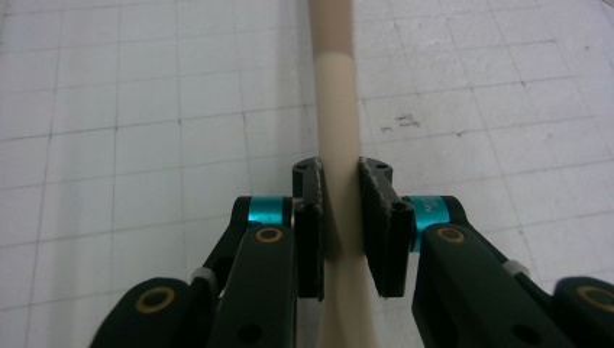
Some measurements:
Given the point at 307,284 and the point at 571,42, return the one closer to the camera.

point at 307,284

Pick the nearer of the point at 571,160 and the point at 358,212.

point at 358,212

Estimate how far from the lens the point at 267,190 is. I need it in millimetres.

115

